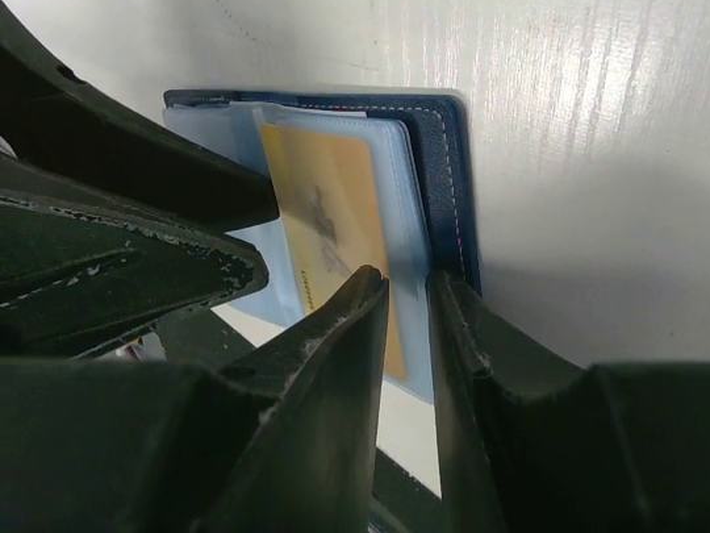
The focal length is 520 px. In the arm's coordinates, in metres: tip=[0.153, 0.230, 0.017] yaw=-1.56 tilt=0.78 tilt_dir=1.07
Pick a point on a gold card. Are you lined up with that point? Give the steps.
Gold card: at (322, 171)
Going straight down, the gripper lands at: (414, 274)
Gap right in the picture ≈ -0.037 m
Gap up in the picture ≈ 0.022 m
Picture right, in the arm's axes = (cos(yaw), sin(yaw)) = (cos(-1.56), sin(-1.56)) = (0.011, -1.000)
Picture up, in the arm's axes = (-sin(yaw), cos(yaw)) = (1.000, 0.011)
Move = gap right * picture right + gap up * picture up = -0.037 * (0.011, -1.000) + 0.022 * (1.000, 0.011) = (0.022, 0.037) m
Target = tip + move = (0.153, 0.230) + (0.022, 0.037) = (0.175, 0.267) m
Distance to move = sqrt(0.022^2 + 0.037^2) = 0.043 m
Lined up (within 0.02 m)? 0.043 >= 0.02, so no
